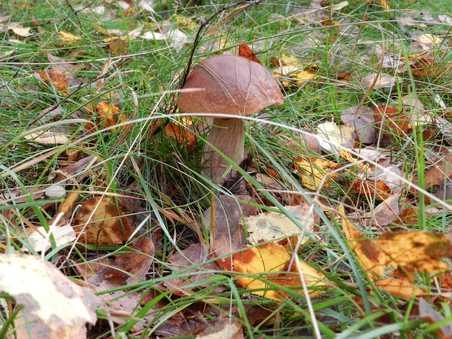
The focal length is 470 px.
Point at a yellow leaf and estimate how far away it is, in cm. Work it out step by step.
Pixel: (315, 171)
Opposite edges: (293, 166), (336, 177)
Size in the image = sqrt((336 - 293)**2 + (177 - 166)**2) = 44 px
Actual size ~ 3.3 cm
Distance from the camera = focal length * actual size / size in the image = 470 * 3.3 / 44 = 35.2 cm
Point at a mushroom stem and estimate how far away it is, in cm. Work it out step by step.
Pixel: (225, 145)
Opposite edges: (211, 179), (233, 118)
Size in the image = sqrt((233 - 211)**2 + (179 - 118)**2) = 65 px
Actual size ~ 4.8 cm
Distance from the camera = focal length * actual size / size in the image = 470 * 4.8 / 65 = 34.7 cm
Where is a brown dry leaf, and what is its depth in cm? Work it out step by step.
Pixel: (272, 263)
Opposite edges: (232, 261), (325, 284)
Size in the image = sqrt((325 - 232)**2 + (284 - 261)**2) = 96 px
Actual size ~ 5.1 cm
Distance from the camera = focal length * actual size / size in the image = 470 * 5.1 / 96 = 25.0 cm
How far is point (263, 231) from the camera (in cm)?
28.9
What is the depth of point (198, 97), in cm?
30.2
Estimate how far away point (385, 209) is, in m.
0.31
